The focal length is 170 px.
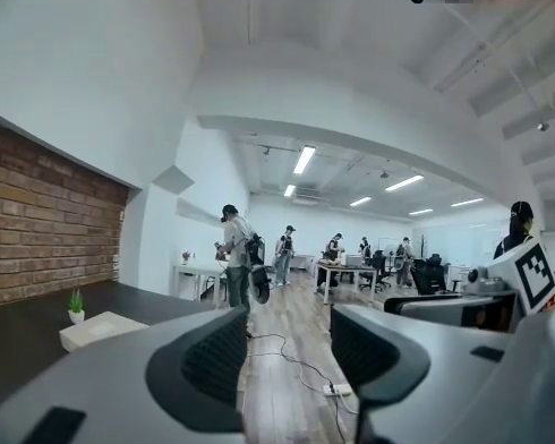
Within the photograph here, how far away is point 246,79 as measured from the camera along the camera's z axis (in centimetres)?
129.9

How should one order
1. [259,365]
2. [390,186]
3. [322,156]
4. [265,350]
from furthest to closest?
[390,186] → [322,156] → [265,350] → [259,365]

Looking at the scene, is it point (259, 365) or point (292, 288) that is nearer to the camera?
point (259, 365)

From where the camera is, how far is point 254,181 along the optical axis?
15.527ft

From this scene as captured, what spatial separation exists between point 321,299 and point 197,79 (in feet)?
13.435

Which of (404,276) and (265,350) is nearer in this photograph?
(265,350)

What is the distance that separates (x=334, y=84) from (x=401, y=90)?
912mm

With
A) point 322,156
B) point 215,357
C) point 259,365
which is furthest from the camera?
point 322,156

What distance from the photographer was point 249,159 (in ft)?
12.600

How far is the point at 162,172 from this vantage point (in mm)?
1071

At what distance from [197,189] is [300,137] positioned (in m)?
1.326

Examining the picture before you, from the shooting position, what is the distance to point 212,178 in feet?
7.876

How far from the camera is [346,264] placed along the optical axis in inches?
136.37

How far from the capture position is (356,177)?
3890mm

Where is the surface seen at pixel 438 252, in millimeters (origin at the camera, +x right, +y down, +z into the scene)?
(4292, 809, 3475)

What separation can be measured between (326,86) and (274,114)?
637 mm

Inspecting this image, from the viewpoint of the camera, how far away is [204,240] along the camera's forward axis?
2.808 meters

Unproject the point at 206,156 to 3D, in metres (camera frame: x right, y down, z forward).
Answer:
(-0.934, -0.854, 2.102)

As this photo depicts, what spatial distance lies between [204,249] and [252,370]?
208.3 cm

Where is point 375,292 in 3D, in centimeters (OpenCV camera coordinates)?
(238.8, 174.9, 366.1)

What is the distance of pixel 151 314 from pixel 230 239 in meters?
1.243

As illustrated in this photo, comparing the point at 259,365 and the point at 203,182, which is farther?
the point at 203,182

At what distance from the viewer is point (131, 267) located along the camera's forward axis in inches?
38.75
